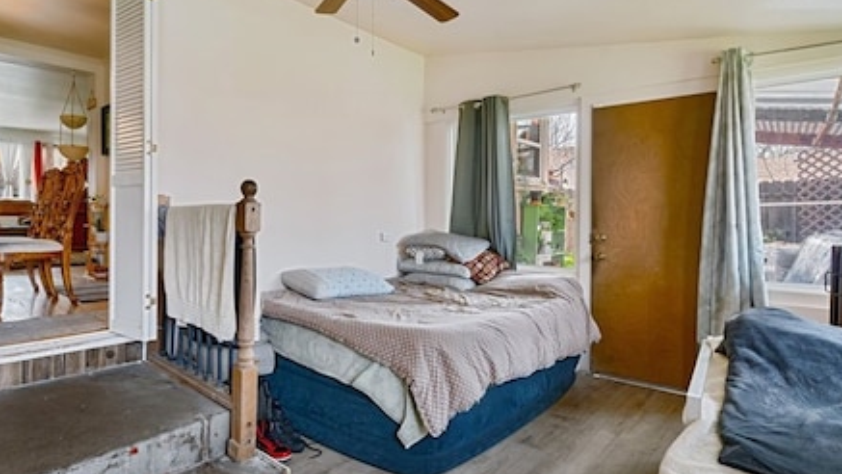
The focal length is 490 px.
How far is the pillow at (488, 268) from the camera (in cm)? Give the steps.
Edge pixels: (470, 278), (503, 256)
Actual span ≈ 31.9 cm
Span in the image = √((503 - 470)² + (278 - 256)²) = 40 px
Depth = focal length · actual span / span in the image = 490 · 31.9 / 40 = 390.8 cm
